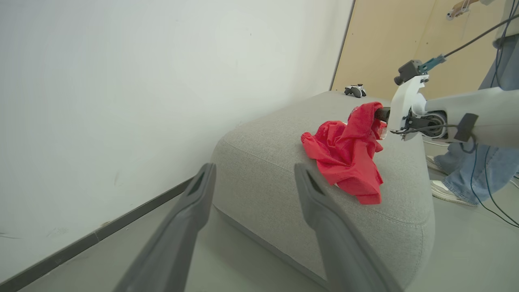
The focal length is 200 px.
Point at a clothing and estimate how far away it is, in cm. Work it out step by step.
Location: (343, 146)
Opposite edges: (306, 153), (374, 153)
Apparent span = 374 - 306 = 68 px
Physical span ~ 13.2 cm
Distance = focal length * physical span / apparent span = 200 * 13.2 / 68 = 38.8 cm
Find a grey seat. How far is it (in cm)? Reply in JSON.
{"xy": [258, 151], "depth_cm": 50.1}
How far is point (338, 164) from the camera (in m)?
0.388
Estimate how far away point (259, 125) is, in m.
0.625
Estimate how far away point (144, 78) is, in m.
0.552
